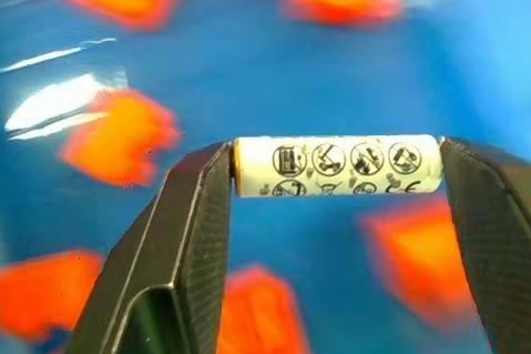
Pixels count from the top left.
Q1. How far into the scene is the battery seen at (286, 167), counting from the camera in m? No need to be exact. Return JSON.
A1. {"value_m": 0.10}

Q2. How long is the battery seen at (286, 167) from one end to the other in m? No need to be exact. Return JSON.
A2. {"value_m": 0.05}

